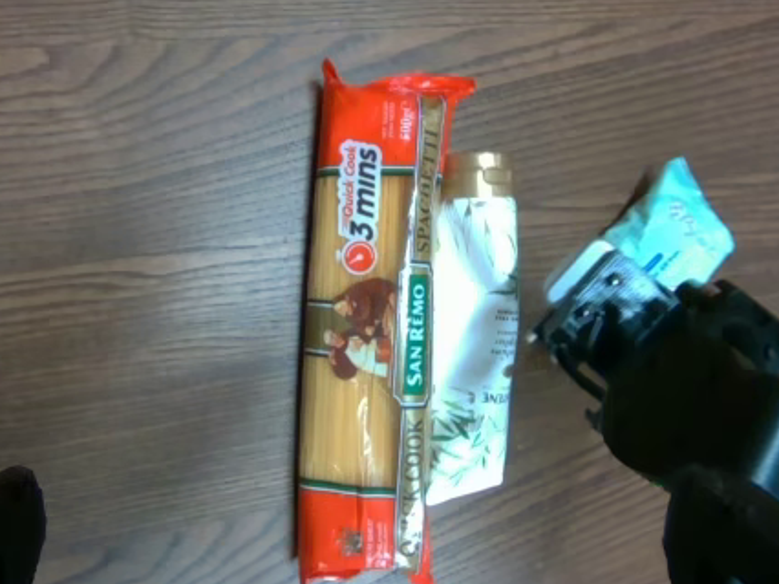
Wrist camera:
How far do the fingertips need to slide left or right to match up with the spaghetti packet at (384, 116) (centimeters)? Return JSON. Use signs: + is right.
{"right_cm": 2.3}
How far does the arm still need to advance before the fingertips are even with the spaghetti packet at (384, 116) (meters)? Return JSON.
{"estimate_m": 0.273}
